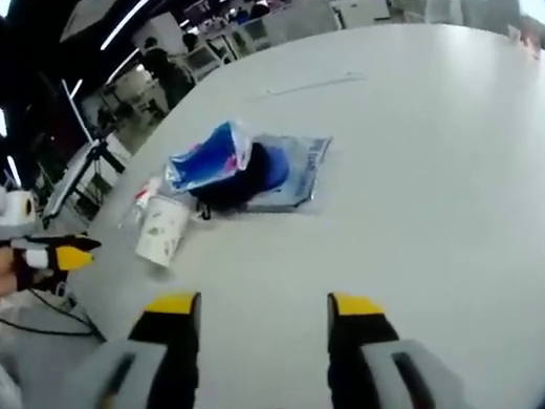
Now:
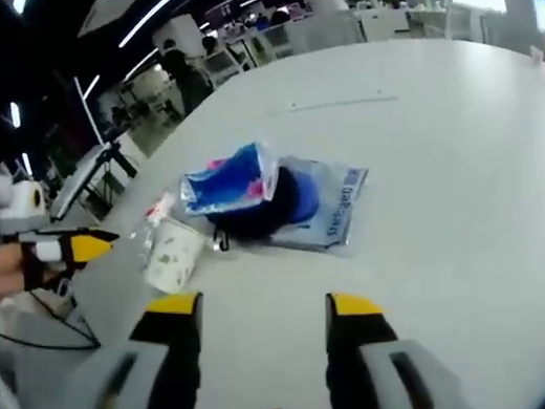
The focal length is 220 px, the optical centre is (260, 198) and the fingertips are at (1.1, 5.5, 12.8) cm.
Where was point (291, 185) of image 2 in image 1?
[264, 157]
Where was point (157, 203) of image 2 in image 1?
[146, 186]
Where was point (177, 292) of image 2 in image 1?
[167, 264]
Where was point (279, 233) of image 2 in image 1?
[254, 199]
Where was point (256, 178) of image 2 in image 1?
[232, 154]
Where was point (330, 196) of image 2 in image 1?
[299, 164]
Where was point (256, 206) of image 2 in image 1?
[232, 177]
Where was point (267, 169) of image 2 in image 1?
[240, 143]
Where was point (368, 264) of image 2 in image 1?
[332, 221]
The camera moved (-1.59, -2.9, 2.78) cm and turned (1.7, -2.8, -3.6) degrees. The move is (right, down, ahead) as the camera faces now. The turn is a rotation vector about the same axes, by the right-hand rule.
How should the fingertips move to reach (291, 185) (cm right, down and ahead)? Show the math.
Same point in image 1: (264, 157)
Lens distortion: small
Corrected for the turn = (264, 157) rotated by (-1.7, 2.8, 3.6) degrees = (277, 164)
Disparity in y = 164 - 185 = -21 px
Pixels from centre = 164 - 198 = -34 px
Depth = (focal length · move down - pixels from centre · move ahead) / disparity = (220 · (-2.9) - (-34) · 2.78) / (-21) = (-638 - (-94.52)) / (-21) = -543.48 / (-21) = 25.9 cm
Right of the camera = (x - centre x) · depth / focal length = (291 - 260) · 25.9 / 220 = 3.6 cm
Down from the camera = (y - centre y) · depth / focal length = (185 - 198) · 25.9 / 220 = -1.5 cm
Offset = (right, down, depth) - fingertips = (3.6, -1.5, 25.9) - (1.1, 5.5, 12.8) = (2.5, -7.0, 13.1) cm
Between the fingers? no
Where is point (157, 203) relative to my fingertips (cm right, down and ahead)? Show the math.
Same point in image 1: (146, 186)
Lens distortion: too large to triangulate
Estimated depth ≈ 31.5 cm
Right of the camera ≈ -16.0 cm
Down from the camera ≈ 0.9 cm
Offset = (right, down, depth) - fingertips = (-16.0, 0.9, 31.5) - (1.1, 5.5, 12.8) = (-17.1, -4.6, 18.7) cm
Between the fingers? no
